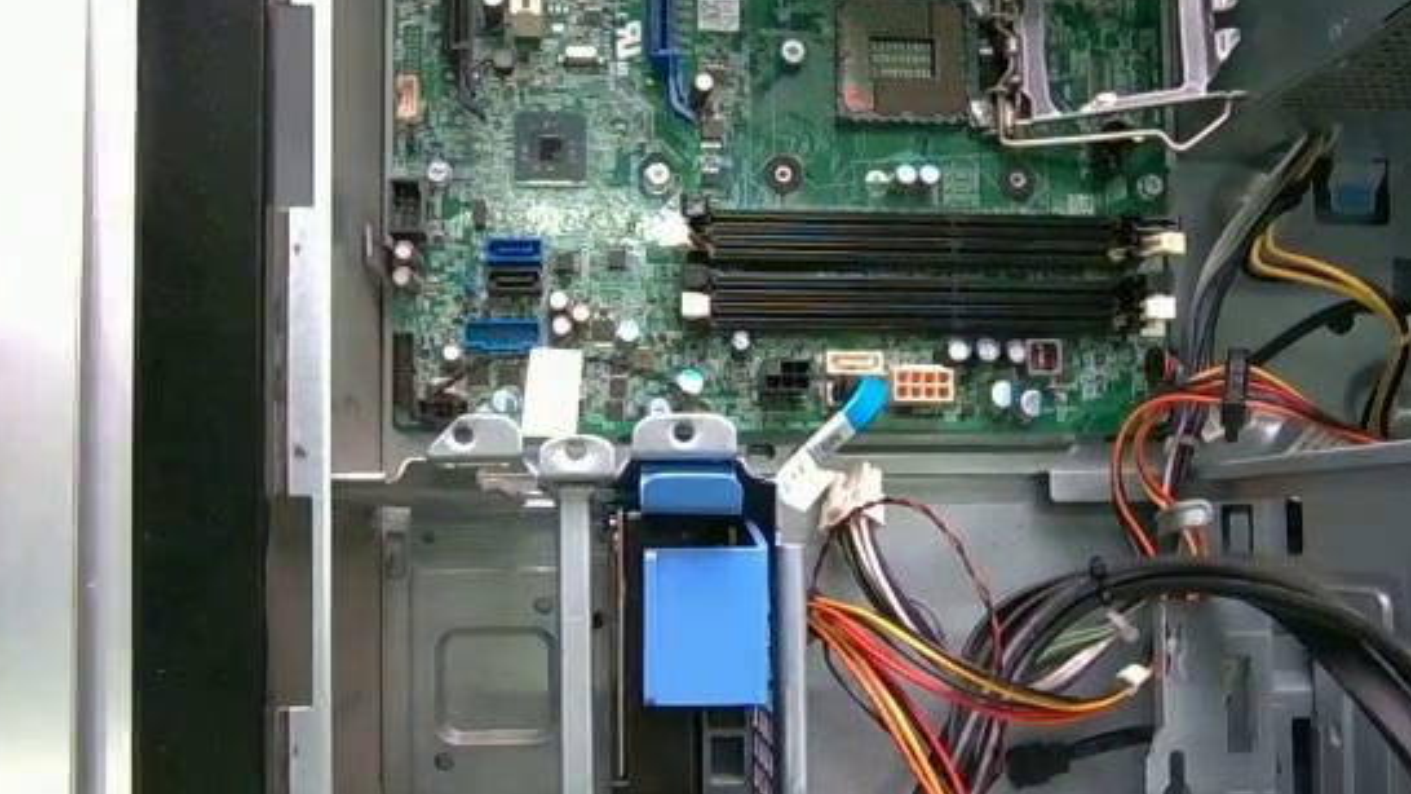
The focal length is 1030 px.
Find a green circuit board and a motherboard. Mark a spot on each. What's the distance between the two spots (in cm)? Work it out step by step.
Green circuit board: at (546, 146), depth ≈ 31.2 cm
Motherboard: at (701, 161), depth ≈ 31.7 cm
Offset across the image ≈ 4.8 cm
Depth offset = 31.7 - 31.2 = 0.5 cm
Distance = √(offset across the image² + depth offset²) = √(4.8² + 0.5²) = 4.8 cm
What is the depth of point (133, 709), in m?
0.148
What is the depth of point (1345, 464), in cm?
24.6
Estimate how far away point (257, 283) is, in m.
0.151
